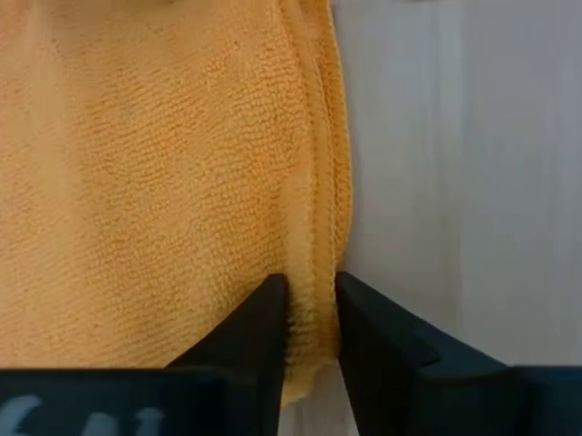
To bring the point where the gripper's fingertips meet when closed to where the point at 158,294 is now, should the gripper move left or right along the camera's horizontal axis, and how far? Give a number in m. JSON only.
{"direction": "left", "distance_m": 0.042}

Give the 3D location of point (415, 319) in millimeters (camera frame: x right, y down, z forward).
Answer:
(24, 19, 76)

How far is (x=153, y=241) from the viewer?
0.11m

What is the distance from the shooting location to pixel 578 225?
0.10m

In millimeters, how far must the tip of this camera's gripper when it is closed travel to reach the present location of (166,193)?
49

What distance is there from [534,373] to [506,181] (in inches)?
2.90

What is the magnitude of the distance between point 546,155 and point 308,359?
0.249 ft

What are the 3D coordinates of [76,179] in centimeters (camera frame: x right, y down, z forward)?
(-6.7, -1.2, 11.8)

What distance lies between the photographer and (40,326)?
4.51 inches

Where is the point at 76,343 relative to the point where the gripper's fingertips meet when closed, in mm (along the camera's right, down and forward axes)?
(-67, 17, 2)

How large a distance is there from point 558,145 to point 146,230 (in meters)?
0.11

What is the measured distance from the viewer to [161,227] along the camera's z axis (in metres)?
0.11

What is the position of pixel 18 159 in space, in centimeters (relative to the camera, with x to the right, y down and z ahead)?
(-8.9, -1.9, 12.3)

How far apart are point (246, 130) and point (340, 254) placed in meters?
0.04

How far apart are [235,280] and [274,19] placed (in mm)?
72

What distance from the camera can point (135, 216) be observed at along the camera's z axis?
0.374ft

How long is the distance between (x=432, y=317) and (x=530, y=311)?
0.02m

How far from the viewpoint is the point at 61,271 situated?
0.12 meters

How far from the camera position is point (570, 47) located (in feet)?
0.32

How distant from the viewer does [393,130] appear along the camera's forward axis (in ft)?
0.34

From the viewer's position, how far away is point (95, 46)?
0.385ft
